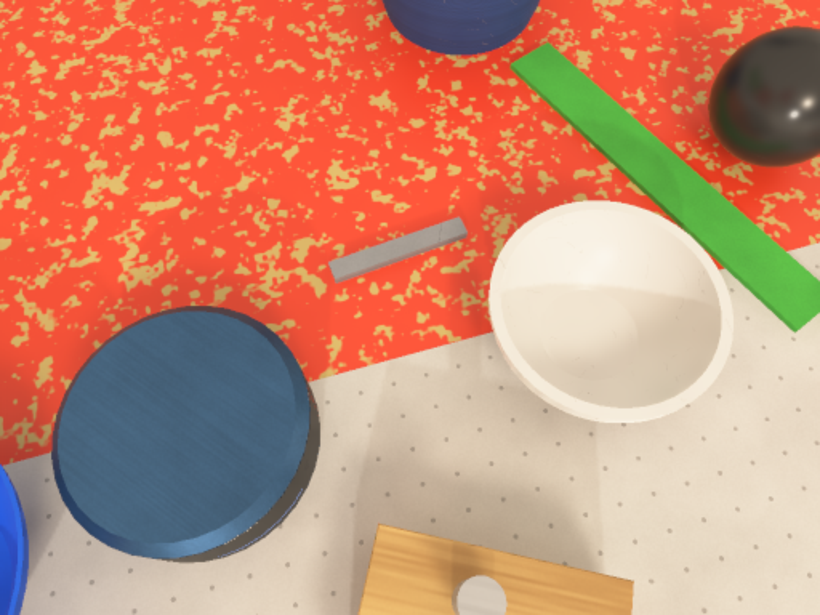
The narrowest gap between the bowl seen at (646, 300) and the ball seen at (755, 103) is 6 centimetres.
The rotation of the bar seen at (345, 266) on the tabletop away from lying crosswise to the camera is 22 degrees.
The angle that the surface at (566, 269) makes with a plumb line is 48 degrees.
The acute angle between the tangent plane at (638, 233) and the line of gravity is 16 degrees.
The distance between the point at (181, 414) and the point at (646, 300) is 18 centimetres.
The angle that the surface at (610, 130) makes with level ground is 0 degrees.
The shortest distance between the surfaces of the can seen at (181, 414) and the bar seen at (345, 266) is 4 centimetres.
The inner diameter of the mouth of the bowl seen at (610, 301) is 8 centimetres.
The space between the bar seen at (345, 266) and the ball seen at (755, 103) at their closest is 12 centimetres.
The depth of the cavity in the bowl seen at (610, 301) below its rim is 3 centimetres.
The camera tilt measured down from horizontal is 66 degrees.
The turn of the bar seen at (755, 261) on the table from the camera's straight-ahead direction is 36 degrees.
